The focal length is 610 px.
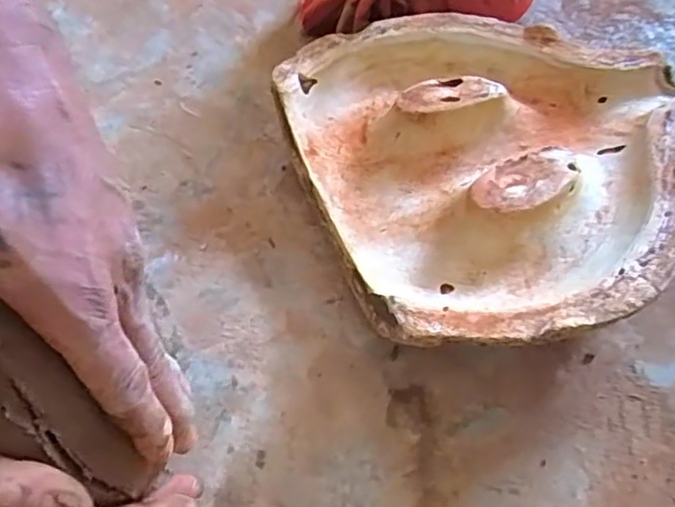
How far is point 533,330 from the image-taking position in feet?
0.964

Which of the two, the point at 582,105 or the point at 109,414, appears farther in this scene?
the point at 582,105

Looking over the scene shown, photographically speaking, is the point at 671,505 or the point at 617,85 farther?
the point at 617,85

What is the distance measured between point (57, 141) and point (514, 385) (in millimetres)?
272

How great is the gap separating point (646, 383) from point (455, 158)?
181 mm

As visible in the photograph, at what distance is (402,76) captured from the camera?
1.510ft

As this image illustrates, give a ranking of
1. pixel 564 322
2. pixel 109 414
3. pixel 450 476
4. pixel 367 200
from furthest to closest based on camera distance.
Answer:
pixel 367 200
pixel 450 476
pixel 564 322
pixel 109 414

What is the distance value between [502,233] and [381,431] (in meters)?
0.132

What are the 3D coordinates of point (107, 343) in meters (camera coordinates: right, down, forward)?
(-0.081, 0.032, 0.218)

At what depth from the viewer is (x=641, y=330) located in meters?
0.363

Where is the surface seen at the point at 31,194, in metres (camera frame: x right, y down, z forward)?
(-0.095, -0.018, 0.192)

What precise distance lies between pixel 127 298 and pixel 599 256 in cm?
25.8

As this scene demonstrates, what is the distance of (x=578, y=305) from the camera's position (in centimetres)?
30.1

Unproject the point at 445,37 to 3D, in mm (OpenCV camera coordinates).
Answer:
(82, -164, 459)

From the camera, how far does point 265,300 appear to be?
15.66 inches

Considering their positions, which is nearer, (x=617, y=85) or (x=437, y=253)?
(x=437, y=253)

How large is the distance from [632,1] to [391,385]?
0.407 meters

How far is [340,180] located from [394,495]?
0.658ft

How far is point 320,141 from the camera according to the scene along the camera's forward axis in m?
0.428

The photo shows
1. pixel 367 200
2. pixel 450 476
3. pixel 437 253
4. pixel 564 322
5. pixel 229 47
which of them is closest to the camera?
pixel 564 322

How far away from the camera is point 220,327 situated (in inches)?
15.34

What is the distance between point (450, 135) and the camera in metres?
0.407

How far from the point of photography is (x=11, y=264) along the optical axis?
0.619ft
